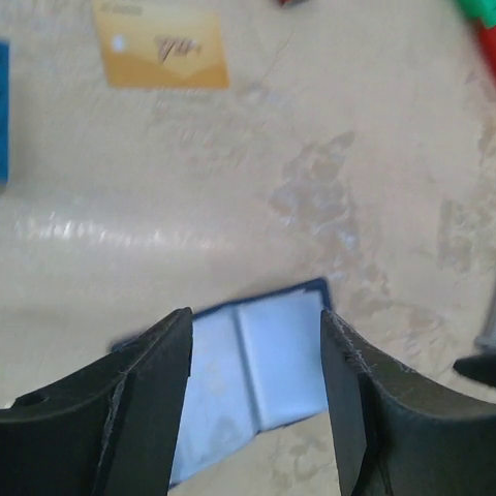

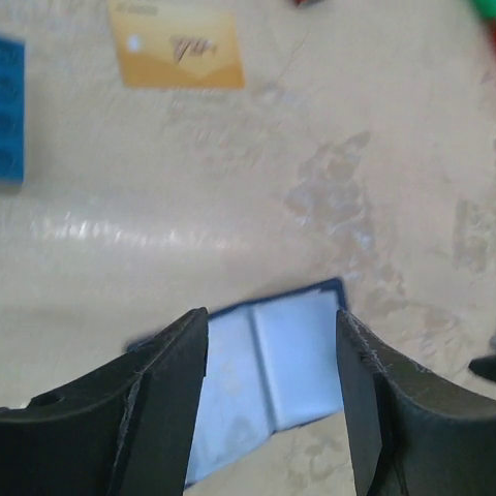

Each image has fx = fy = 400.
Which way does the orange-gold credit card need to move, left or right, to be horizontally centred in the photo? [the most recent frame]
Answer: Right.
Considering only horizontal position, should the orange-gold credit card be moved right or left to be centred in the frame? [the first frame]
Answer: Right.
